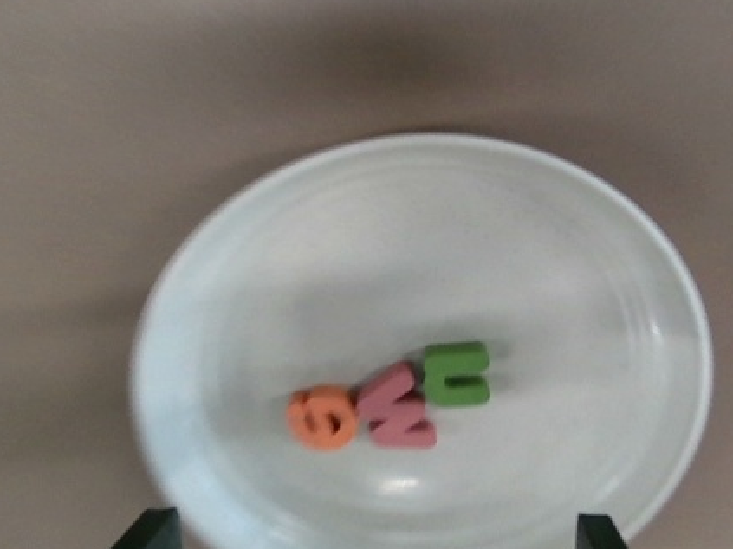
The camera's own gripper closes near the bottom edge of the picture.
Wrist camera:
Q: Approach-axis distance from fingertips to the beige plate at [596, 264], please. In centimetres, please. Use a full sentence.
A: The forward offset of the beige plate at [596, 264] from the gripper's fingertips along the gripper's pointing direction is 7.3 centimetres.
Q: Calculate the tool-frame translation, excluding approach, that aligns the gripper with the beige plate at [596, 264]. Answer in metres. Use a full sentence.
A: The in-plane displacement from the gripper axis to the beige plate at [596, 264] amounts to 0.069 metres to the right and 0.058 metres up.
